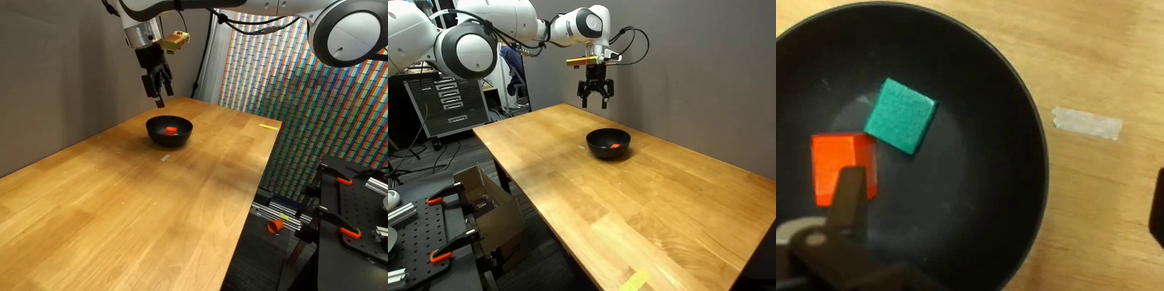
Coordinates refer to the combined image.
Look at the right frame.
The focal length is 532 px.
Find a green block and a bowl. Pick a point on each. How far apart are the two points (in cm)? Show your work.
Green block: at (902, 116), depth ≈ 31.9 cm
Bowl: at (973, 173), depth ≈ 32.8 cm
Difference across the image ≈ 5.6 cm
Depth difference = 32.8 - 31.9 = 0.9 cm
Straight-line distance = √(difference across the image² + depth difference²) = √(5.6² + 0.9²) = 5.7 cm
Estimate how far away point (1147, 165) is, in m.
0.317
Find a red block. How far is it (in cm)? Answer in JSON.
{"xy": [829, 163], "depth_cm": 30.5}
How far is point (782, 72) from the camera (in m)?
0.302
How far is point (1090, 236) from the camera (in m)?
0.322
